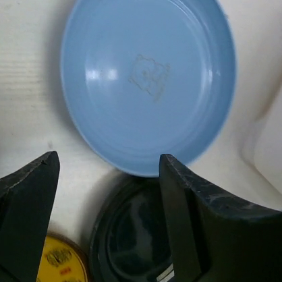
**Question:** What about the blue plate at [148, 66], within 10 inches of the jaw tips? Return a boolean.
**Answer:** true

